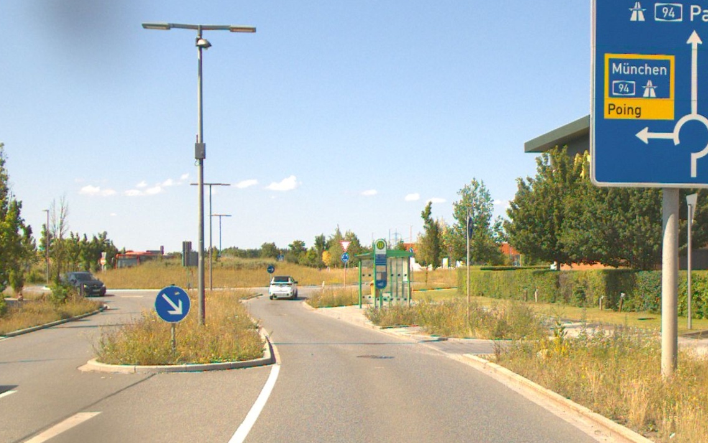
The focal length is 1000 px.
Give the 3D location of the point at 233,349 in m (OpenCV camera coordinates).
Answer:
(-2.08, 2.11, 17.57)

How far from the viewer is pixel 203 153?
23644 millimetres

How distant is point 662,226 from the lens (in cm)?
3310

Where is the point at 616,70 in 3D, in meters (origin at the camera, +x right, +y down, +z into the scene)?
(3.67, -2.01, 13.88)

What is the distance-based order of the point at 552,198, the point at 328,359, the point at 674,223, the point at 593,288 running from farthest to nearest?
the point at 552,198, the point at 593,288, the point at 674,223, the point at 328,359

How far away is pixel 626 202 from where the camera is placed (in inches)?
1320

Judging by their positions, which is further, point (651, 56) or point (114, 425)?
point (651, 56)

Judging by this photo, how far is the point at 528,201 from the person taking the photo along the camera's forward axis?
44185 millimetres

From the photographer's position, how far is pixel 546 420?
36.0 ft

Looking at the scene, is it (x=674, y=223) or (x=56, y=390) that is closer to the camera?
(x=56, y=390)

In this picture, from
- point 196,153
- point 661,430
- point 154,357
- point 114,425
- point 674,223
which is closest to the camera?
point 661,430

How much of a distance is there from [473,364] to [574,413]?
6.89 metres

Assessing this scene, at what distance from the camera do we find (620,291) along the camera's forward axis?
35228mm

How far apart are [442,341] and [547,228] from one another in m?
19.6

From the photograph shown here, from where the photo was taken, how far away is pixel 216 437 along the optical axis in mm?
9834

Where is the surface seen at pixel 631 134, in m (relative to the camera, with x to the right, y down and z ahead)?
(3.87, -1.16, 13.82)

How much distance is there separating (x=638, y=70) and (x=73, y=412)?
8514mm

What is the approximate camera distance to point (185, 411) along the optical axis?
1172cm

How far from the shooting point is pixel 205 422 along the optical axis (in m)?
10.8

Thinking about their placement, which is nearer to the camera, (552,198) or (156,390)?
(156,390)

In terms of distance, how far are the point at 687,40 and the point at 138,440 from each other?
29.7 ft

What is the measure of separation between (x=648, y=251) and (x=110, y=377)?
74.2 feet

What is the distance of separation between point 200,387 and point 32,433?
13.9 feet
